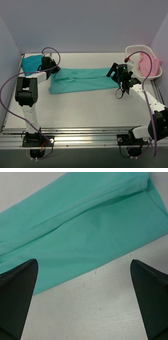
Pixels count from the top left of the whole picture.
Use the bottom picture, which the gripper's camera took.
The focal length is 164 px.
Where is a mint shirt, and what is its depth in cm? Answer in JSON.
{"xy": [76, 236], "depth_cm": 32.9}
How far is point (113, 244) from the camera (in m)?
0.303
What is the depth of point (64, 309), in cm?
33.4
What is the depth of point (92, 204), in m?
0.317
